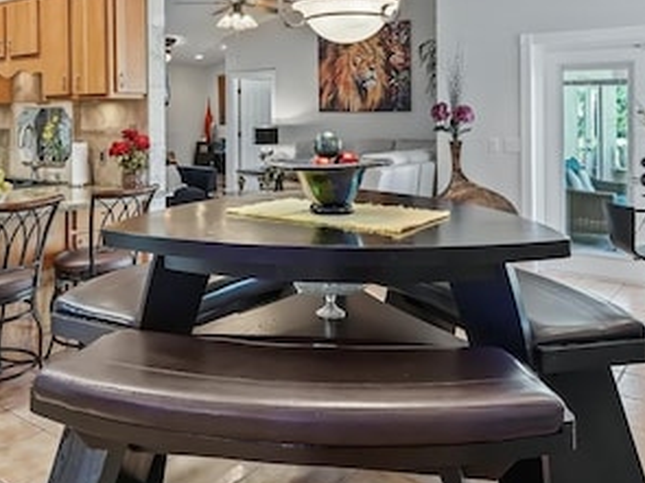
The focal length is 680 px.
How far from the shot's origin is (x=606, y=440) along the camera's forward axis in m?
2.19

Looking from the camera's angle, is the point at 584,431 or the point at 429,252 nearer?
the point at 429,252

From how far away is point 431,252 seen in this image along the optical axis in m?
1.57

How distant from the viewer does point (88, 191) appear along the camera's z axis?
155 inches

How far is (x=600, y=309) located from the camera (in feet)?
7.03

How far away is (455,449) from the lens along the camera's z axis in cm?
148

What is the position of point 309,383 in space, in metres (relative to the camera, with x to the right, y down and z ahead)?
(-0.03, 0.29, 1.50)

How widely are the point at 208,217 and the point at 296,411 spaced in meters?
0.73

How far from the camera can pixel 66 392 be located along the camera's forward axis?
1.52 meters

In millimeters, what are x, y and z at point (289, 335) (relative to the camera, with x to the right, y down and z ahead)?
(-109, 277, 2187)

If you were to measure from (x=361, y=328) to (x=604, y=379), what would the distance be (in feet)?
2.40

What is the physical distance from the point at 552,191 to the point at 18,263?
431 cm

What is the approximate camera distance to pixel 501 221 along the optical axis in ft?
6.44

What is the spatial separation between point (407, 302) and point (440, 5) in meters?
3.99

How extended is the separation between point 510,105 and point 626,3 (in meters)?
1.21

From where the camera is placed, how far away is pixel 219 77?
1257 centimetres

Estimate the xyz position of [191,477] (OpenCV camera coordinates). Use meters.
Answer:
(-0.50, 0.86, 2.71)

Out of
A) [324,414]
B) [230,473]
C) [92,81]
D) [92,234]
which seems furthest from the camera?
[92,81]

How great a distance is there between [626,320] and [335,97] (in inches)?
286

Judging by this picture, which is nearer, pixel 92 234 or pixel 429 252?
pixel 429 252

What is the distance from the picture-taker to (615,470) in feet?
7.26

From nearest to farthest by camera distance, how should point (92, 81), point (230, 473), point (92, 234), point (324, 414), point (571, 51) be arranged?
point (324, 414) → point (230, 473) → point (92, 234) → point (92, 81) → point (571, 51)

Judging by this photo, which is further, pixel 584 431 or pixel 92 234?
pixel 92 234
